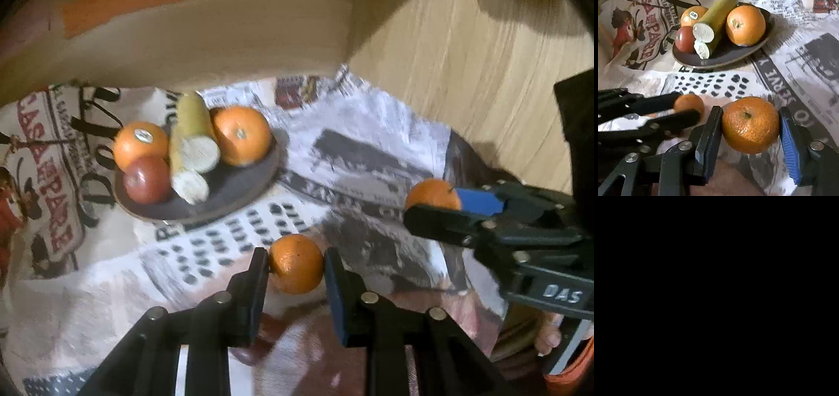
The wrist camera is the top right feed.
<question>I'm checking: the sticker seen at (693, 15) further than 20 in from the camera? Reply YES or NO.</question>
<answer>NO</answer>
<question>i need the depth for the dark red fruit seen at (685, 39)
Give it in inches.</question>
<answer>Around 11.4 in.</answer>
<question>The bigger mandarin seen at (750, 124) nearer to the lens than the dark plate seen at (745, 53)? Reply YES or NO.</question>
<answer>YES</answer>
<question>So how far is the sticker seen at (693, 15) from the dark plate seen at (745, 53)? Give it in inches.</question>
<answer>They're about 5.4 in apart.</answer>
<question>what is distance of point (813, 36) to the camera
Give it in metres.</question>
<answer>I'd say 0.246 m.</answer>
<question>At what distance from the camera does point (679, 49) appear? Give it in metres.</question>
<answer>0.305 m, roughly.</answer>
